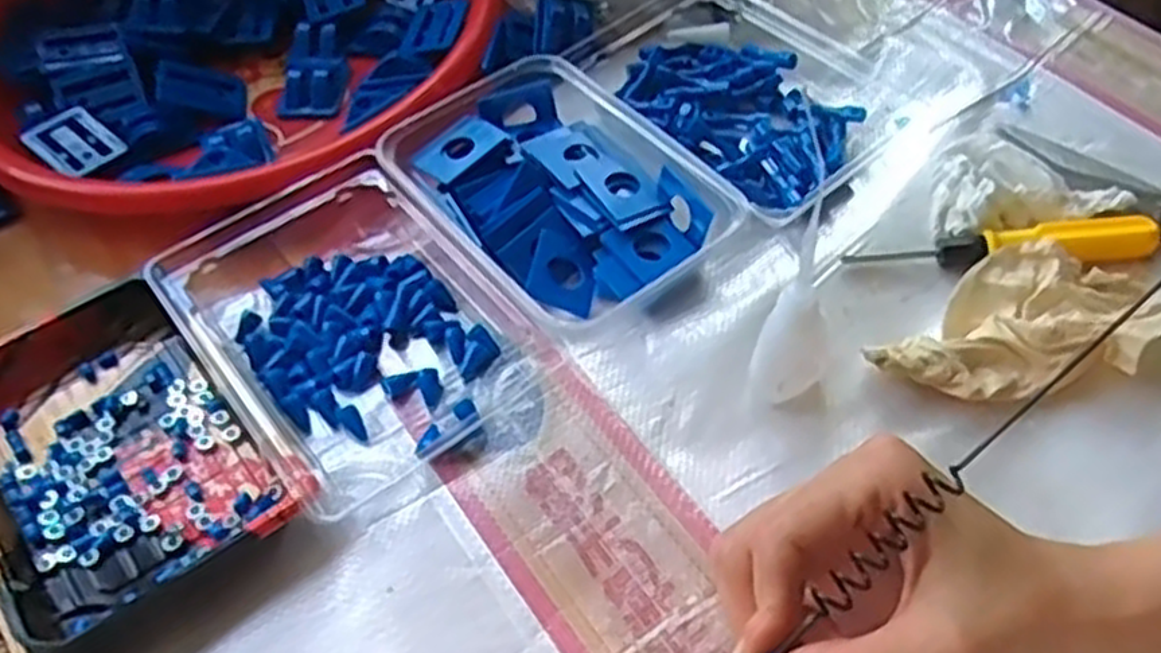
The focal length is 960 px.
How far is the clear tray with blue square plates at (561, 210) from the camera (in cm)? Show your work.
Opposite edges: (453, 96), (657, 300)
True span ≈ 14.1 cm
Span in the image = √((657 - 453)² + (300 - 96)²) = 288 px
Distance = focal length × true span / span in the image = 960 × 14.1 / 288 = 47.0 cm
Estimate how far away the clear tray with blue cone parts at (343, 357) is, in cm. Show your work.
Opposite edges: (298, 185), (489, 462)
True span ≈ 15.4 cm
Span in the image = √((489 - 298)² + (462 - 185)²) = 336 px
Distance = focal length × true span / span in the image = 960 × 15.4 / 336 = 44.0 cm
